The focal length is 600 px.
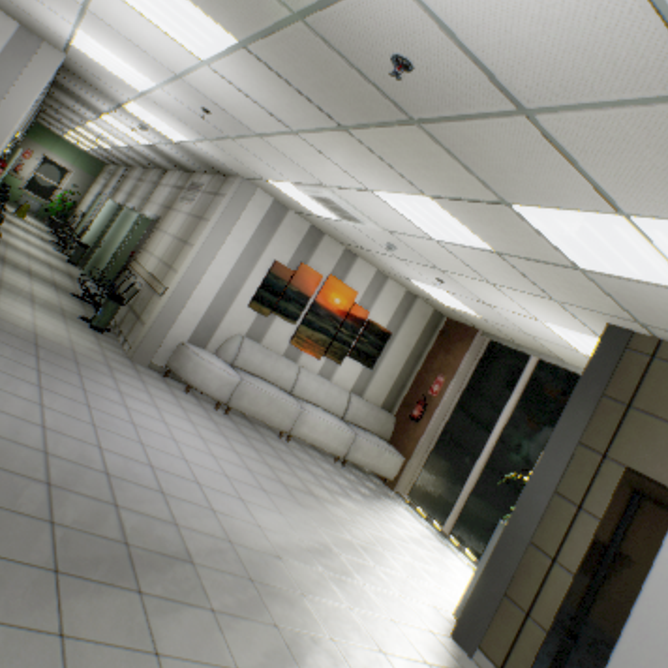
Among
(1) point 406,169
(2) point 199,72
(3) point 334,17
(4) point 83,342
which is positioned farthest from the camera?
(4) point 83,342

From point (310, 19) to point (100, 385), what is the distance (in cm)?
532

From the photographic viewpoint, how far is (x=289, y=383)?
10.5m

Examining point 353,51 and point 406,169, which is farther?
point 406,169

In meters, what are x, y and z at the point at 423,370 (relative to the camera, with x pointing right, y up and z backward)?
(1.77, -0.63, -11.90)

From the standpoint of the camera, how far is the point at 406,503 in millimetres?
10693

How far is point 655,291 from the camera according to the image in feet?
14.3

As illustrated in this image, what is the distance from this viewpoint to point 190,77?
5616mm

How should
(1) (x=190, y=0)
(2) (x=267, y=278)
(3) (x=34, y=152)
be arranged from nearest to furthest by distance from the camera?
(1) (x=190, y=0), (2) (x=267, y=278), (3) (x=34, y=152)

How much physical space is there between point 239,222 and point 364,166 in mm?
4663

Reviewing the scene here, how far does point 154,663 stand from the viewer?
128 inches

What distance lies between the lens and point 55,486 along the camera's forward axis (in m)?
4.37

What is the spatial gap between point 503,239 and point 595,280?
0.83 meters

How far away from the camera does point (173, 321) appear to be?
9.51 metres

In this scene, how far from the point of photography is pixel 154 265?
11.0m

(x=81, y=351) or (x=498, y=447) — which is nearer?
(x=81, y=351)

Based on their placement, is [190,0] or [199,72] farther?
[199,72]

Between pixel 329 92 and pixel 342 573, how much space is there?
4.27 metres

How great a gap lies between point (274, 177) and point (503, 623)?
5724 mm

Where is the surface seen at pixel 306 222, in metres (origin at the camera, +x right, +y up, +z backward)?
(-0.45, 1.96, -10.09)

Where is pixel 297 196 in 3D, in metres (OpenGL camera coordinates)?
(-0.51, 2.01, -8.41)

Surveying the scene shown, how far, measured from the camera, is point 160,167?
48.1 ft

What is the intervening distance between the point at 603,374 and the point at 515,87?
3.76 meters
